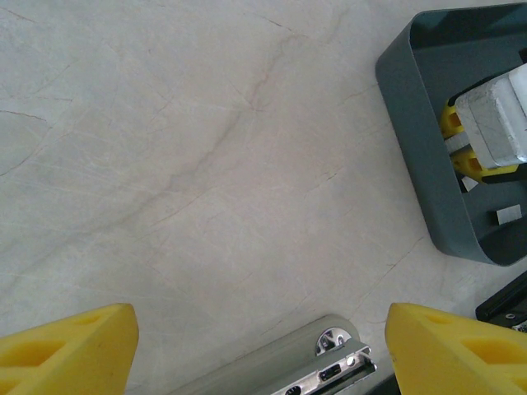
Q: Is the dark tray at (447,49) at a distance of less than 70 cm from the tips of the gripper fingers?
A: Yes.
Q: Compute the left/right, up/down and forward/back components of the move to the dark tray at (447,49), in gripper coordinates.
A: Right 16.7 cm / up 6.7 cm / forward 24.4 cm.
